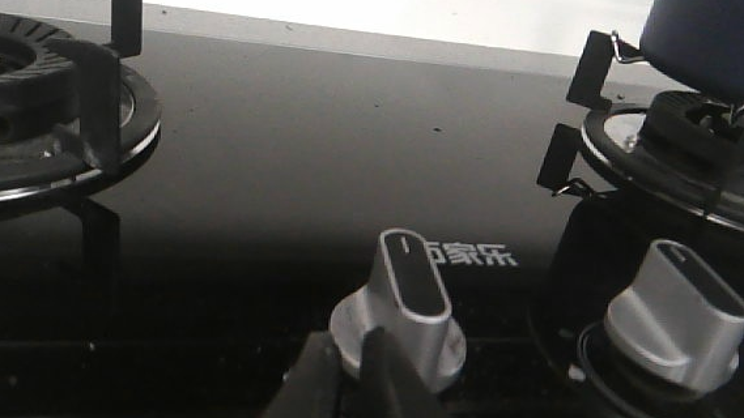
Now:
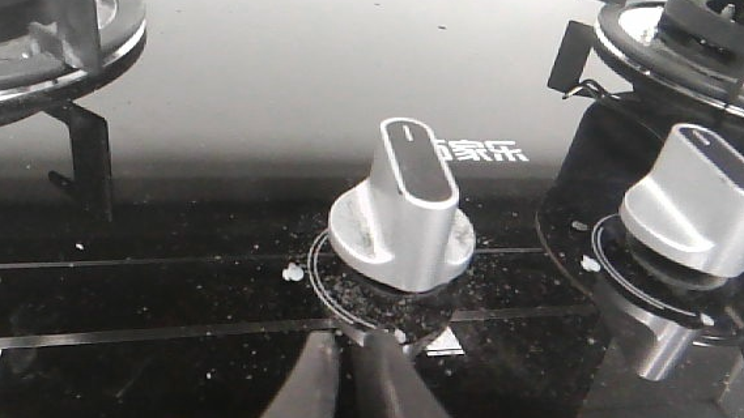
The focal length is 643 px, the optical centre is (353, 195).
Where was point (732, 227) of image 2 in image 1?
[708, 343]
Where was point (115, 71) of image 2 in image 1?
[129, 168]
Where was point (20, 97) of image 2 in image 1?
[40, 193]
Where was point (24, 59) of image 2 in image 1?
[46, 157]
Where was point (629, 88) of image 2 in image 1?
[615, 188]
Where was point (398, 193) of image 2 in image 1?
[394, 305]
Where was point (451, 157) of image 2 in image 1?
[445, 260]
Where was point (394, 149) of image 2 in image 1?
[391, 261]
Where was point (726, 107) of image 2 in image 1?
[705, 215]
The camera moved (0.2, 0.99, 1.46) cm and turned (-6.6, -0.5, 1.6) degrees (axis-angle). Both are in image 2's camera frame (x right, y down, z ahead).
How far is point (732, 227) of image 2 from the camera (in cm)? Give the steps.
Same point in image 1: (708, 343)
Lens distortion: small
With the camera's turn undone = (708, 343) rotated by (6.6, 0.5, -1.6) degrees = (712, 257)
Shift in y = 257 − 227 = 30 px
Pixels from centre = 257 − 195 = 62 px
Depth = (focal length × move down − pixels from centre × move ahead) / shift = (643 × 0.99 − 62 × 1.46) / 30 = (636.57 − 90.52) / 30 = 546.05 / 30 = 18.2 cm
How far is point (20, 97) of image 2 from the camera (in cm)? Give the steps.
Same point in image 1: (40, 193)
Lens distortion: small
With the camera's turn undone = (40, 193) rotated by (6.6, 0.5, -1.6) degrees = (44, 127)
Shift in y = 127 − 97 = 30 px
Pixels from centre = 127 − 195 = -68 px
Depth = (focal length × move down − pixels from centre × move ahead) / shift = (643 × 0.99 − (-68) × 1.46) / 30 = (636.57 − (-99.28)) / 30 = 735.85 / 30 = 24.5 cm
